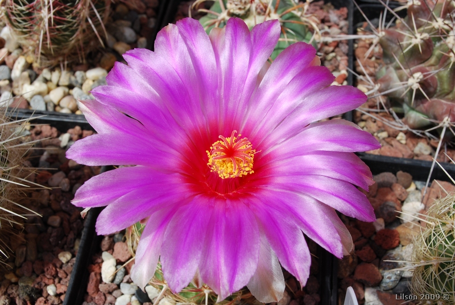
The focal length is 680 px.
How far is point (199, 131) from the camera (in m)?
0.18
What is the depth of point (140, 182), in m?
0.15
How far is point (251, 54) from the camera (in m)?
0.17
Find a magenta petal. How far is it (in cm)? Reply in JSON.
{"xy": [319, 167], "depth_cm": 16.4}
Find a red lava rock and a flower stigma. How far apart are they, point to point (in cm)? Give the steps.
Red lava rock: pixel (368, 274), depth ≈ 20.7 cm
Flower stigma: pixel (231, 157), depth ≈ 17.5 cm
Difference across the image ≈ 5.5 cm
Depth difference = 20.7 - 17.5 = 3.2 cm
Distance = √(difference across the image² + depth difference²) = √(5.5² + 3.2²) = 6.4 cm
